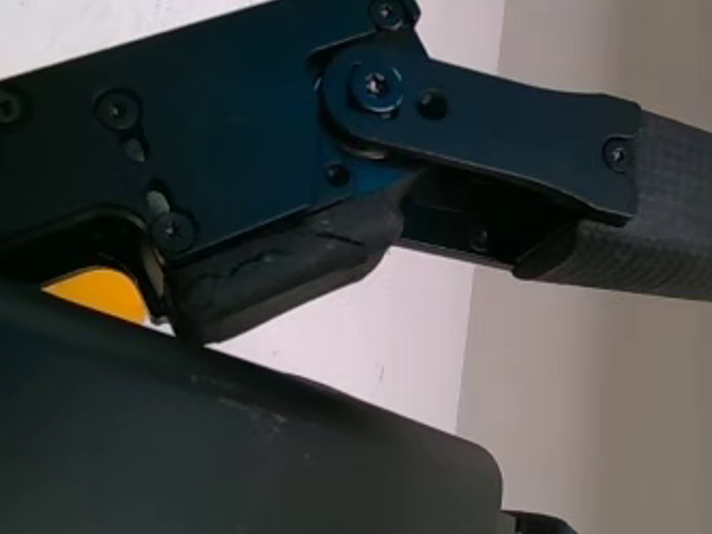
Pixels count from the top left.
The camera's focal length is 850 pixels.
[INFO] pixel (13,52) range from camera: 10.2 inches
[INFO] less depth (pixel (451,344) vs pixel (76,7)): pixel (76,7)
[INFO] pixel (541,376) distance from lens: 29.1 inches
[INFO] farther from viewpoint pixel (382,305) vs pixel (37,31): pixel (382,305)
